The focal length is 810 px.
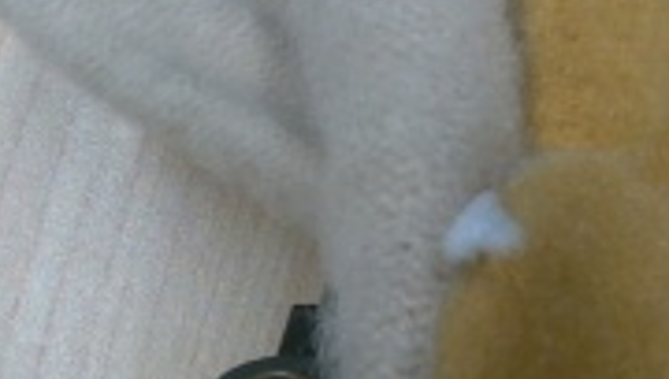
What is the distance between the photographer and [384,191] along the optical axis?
0.08 meters

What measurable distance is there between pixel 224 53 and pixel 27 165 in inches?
1.79

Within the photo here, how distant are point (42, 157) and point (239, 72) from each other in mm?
44

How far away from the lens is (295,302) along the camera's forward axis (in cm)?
11.8

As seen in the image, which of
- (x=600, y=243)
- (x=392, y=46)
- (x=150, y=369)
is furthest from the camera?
(x=150, y=369)

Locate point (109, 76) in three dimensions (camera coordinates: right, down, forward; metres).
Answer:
(-0.026, -0.013, 0.102)

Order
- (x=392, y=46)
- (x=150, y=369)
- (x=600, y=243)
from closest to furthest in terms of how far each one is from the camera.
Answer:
(x=600, y=243)
(x=392, y=46)
(x=150, y=369)

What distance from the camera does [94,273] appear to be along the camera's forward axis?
0.405ft

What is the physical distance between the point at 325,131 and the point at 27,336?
0.06 m

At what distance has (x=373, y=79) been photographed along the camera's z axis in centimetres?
8.6

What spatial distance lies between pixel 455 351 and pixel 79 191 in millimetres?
77

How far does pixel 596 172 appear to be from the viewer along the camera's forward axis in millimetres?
69

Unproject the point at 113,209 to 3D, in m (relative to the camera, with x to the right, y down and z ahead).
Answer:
(-0.032, 0.003, 0.126)

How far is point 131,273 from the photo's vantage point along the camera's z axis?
0.12m

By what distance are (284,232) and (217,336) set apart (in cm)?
1.8

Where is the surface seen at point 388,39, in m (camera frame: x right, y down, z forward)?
(0.006, -0.015, 0.086)

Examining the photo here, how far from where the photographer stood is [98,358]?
0.12 meters

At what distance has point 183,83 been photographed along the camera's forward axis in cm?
10.1

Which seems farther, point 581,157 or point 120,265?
point 120,265

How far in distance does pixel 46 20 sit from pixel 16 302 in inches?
1.77

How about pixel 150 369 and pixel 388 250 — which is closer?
pixel 388 250

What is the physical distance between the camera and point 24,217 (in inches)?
5.01
